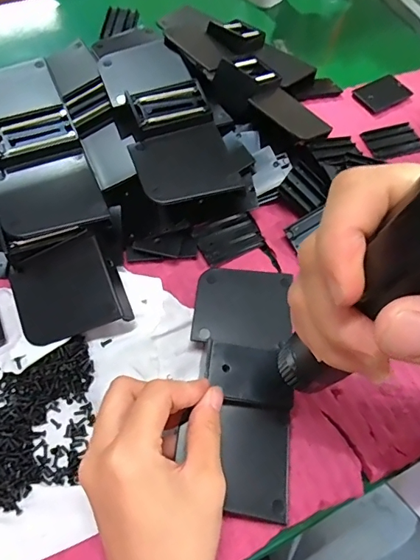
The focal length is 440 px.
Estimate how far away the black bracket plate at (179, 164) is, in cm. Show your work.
Edges: (138, 178), (230, 154)
Real size ≈ 7.1 cm
Apparent size = sqrt((230 - 138)^2 + (178 - 154)^2) = 95 px
Depth = focal length * real size / apparent size = 440 * 7.1 / 95 = 32.9 cm
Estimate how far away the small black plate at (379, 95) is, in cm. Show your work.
Edges: (352, 95), (412, 93)
Real size ≈ 6.2 cm
Apparent size = sqrt((412 - 352)^2 + (95 - 93)^2) = 60 px
Depth = focal length * real size / apparent size = 440 * 6.2 / 60 = 45.5 cm
